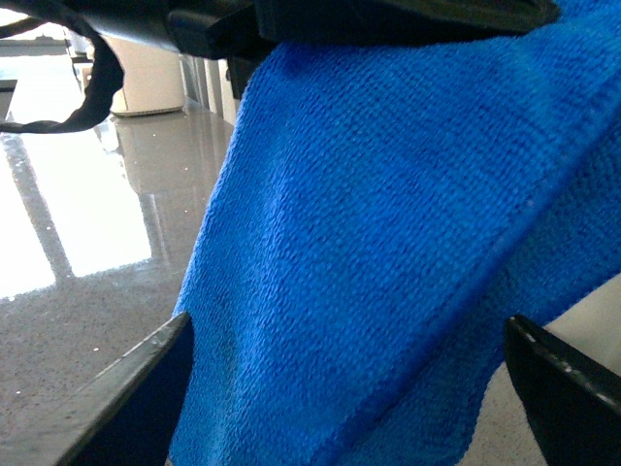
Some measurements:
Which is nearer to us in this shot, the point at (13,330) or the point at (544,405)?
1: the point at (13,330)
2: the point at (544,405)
2
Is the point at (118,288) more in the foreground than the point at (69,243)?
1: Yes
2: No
1
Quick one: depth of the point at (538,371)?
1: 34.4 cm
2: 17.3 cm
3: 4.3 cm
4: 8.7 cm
4
